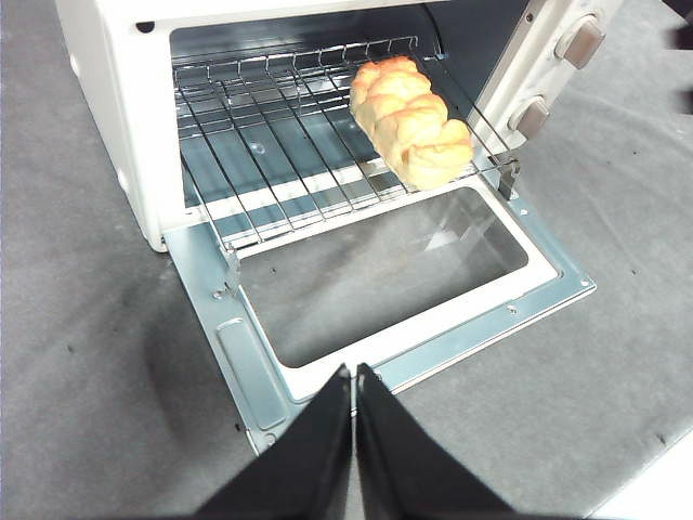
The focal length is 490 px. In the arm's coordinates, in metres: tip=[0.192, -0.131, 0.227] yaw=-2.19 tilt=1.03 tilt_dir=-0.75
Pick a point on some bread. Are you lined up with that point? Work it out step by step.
Bread: pixel (425, 146)
Going straight down, the gripper lands at: (286, 515)
Gap right in the picture ≈ 0.068 m
Gap up in the picture ≈ 0.204 m
Picture right, in the arm's axes = (cos(yaw), sin(yaw)) = (cos(-2.19), sin(-2.19)) = (-0.580, -0.814)
Picture up, in the arm's axes = (-sin(yaw), cos(yaw)) = (0.814, -0.580)
Move = gap right × picture right + gap up × picture up = 0.068 × (-0.580, -0.814) + 0.204 × (0.814, -0.580) = (0.127, -0.174) m
Goal = tip + move = (0.192, -0.131) + (0.127, -0.174) = (0.319, -0.305) m
Length of the move = √(0.127² + (-0.174)²) = 0.215 m
Lined up (within 0.02 m)? 0.215 ≥ 0.02, so no
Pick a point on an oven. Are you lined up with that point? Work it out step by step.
Oven: pixel (318, 264)
Going straight down, the gripper lands at: (286, 515)
Gap right in the picture ≈ 0.011 m
Gap up in the picture ≈ 0.179 m
Picture right, in the arm's axes = (cos(yaw), sin(yaw)) = (cos(-2.19), sin(-2.19)) = (-0.580, -0.814)
Picture up, in the arm's axes = (-sin(yaw), cos(yaw)) = (0.814, -0.580)
Move = gap right × picture right + gap up × picture up = 0.011 × (-0.580, -0.814) + 0.179 × (0.814, -0.580) = (0.139, -0.113) m
Goal = tip + move = (0.192, -0.131) + (0.139, -0.113) = (0.331, -0.244) m
Length of the move = √(0.139² + (-0.113)²) = 0.179 m
Lined up (within 0.02 m)? 0.179 ≥ 0.02, so no
